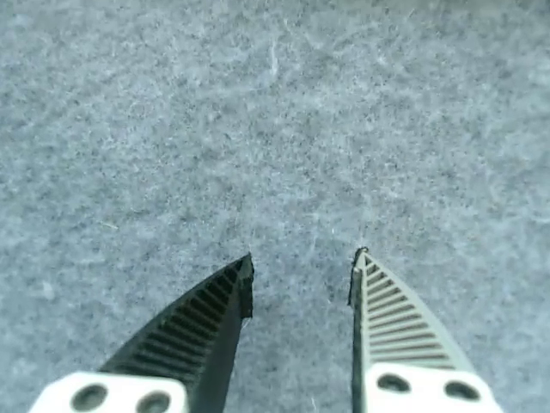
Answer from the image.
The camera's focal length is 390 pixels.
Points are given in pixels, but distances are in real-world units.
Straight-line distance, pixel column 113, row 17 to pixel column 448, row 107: 4.9 in.
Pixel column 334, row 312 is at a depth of 5.1 in.
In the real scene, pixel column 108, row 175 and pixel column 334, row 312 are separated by 3.6 in, point to point.
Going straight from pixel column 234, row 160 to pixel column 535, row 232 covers 4.1 in.
